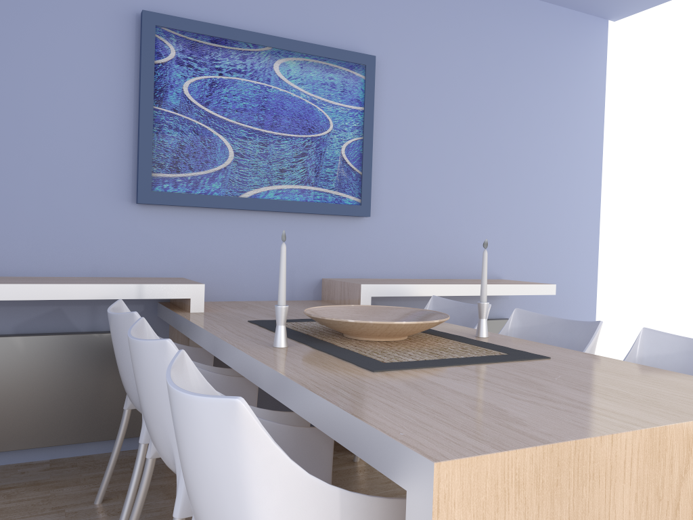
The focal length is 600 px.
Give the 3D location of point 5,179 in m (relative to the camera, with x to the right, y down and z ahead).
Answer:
(-1.50, -0.36, 2.64)

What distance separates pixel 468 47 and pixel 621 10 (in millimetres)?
1243

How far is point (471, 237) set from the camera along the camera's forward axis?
3.80 m

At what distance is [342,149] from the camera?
3.30m

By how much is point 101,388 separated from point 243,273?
868 mm

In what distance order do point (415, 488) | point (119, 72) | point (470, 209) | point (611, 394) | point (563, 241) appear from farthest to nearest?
point (563, 241) → point (470, 209) → point (119, 72) → point (611, 394) → point (415, 488)

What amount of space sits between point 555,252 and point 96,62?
3.06 metres

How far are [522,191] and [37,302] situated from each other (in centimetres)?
293

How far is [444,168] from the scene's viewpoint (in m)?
3.69

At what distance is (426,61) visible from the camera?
3600 millimetres

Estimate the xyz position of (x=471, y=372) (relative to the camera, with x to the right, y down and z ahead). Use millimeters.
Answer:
(314, 282, 1509)

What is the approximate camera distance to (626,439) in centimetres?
104

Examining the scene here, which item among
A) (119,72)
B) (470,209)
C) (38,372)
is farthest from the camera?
(470,209)

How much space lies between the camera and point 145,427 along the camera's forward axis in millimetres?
1944

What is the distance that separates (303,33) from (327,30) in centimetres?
15

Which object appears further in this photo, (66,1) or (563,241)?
(563,241)

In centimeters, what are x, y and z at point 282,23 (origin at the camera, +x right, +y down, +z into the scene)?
(-34, -126, 319)

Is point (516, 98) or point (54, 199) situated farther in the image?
point (516, 98)

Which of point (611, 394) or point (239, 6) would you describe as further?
point (239, 6)

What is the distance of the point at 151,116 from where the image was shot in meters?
2.84

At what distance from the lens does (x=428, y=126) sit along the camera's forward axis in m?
3.63

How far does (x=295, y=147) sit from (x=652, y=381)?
217cm

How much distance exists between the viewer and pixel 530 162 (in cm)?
400
